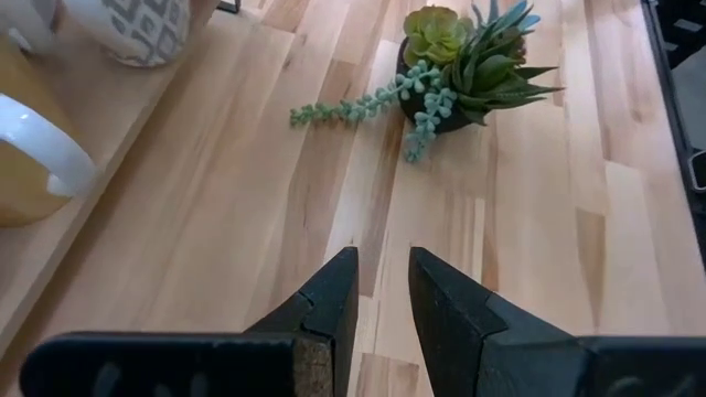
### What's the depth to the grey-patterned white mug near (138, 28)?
About 234 mm.

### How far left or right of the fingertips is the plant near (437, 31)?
59 mm to the right.

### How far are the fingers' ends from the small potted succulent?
About 214 mm.

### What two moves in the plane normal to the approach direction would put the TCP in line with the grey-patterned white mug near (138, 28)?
154 mm to the left, then 84 mm up.

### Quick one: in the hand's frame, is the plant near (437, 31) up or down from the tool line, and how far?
88 mm up.

